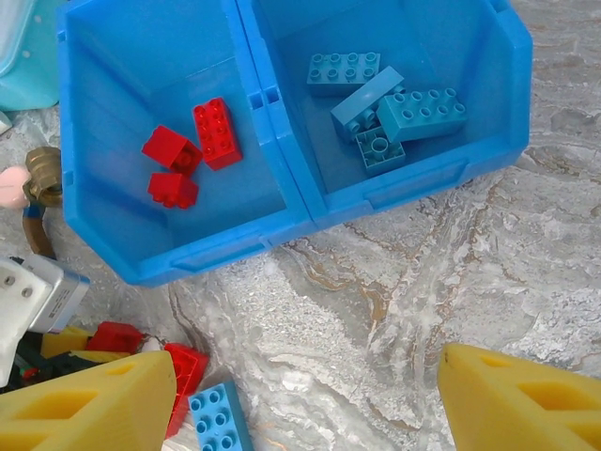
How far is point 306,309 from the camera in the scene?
299mm

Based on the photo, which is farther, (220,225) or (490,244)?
(220,225)

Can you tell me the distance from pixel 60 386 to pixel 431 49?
0.347 meters

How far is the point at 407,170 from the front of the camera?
0.831ft

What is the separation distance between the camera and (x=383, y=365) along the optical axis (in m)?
0.273

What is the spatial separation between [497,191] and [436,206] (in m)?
0.048

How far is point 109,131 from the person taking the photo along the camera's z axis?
0.307 metres

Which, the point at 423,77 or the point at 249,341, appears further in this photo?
the point at 423,77

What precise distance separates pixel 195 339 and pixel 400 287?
178mm

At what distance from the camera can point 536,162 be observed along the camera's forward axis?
28.8 cm

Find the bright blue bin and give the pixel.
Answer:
[282,203]

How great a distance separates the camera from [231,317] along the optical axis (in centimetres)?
31.2

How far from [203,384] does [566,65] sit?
40.4cm

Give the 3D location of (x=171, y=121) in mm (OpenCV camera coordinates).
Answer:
(-137, -110, 385)

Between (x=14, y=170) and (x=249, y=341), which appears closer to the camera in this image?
(x=249, y=341)

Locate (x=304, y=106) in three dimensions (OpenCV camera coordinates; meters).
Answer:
(0.003, -0.114, 0.350)

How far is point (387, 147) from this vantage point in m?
0.293

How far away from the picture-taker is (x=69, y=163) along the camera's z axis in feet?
0.838
